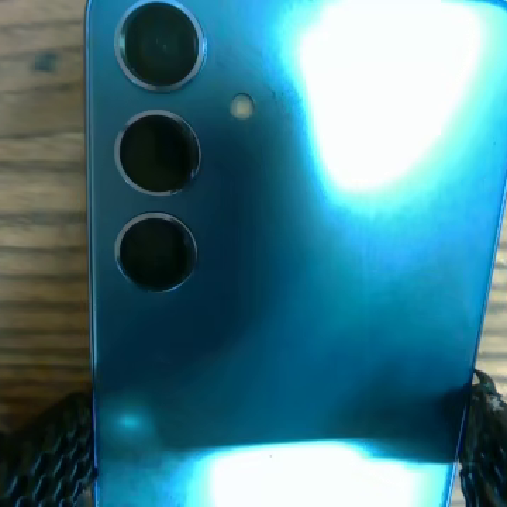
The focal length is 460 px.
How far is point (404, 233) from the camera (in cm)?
8.4
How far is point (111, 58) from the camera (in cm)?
7.7
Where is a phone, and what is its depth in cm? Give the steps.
Pixel: (303, 121)
Edges: (89, 253), (495, 253)
Span in the image = 495 - 89 = 406 px
True span ≈ 7.5 cm
Distance from the camera = focal length * true span / span in the image = 460 * 7.5 / 406 = 8.5 cm
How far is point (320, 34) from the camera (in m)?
0.077
